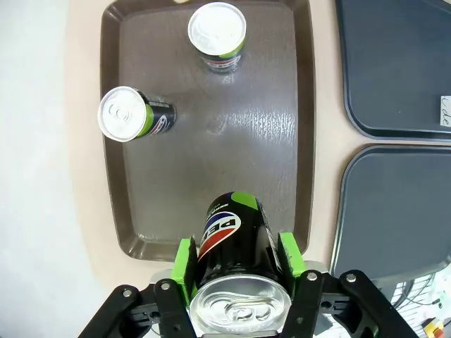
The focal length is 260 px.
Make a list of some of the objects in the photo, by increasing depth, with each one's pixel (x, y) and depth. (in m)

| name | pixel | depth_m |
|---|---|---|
| dark gray tray | [396, 54] | 0.302 |
| brown tray | [251, 129] | 0.340 |
| dark gray tray | [394, 226] | 0.369 |

